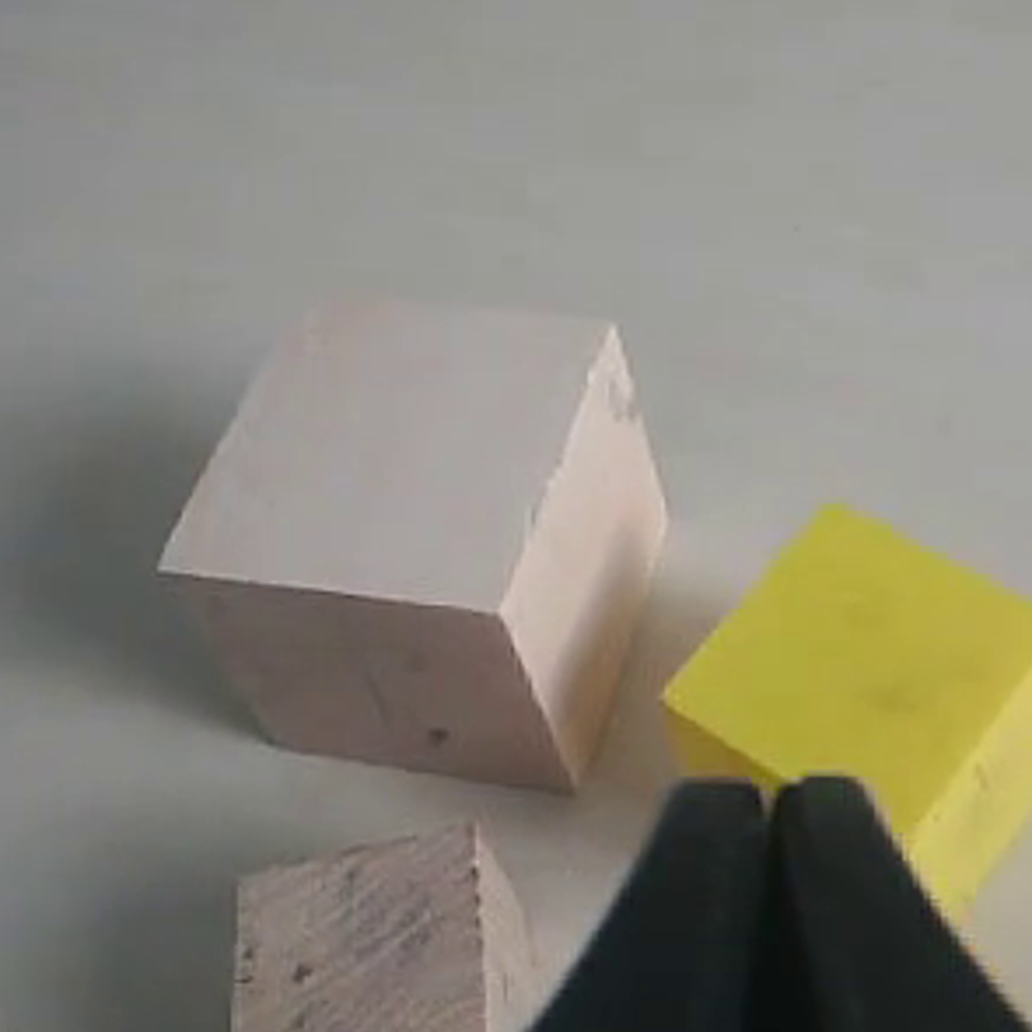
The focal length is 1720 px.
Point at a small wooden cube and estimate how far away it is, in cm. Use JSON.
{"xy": [421, 529], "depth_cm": 35.8}
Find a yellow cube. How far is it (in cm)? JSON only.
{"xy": [879, 662], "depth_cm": 34.9}
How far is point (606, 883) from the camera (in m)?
0.39
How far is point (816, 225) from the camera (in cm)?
51.6
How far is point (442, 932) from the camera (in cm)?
33.3
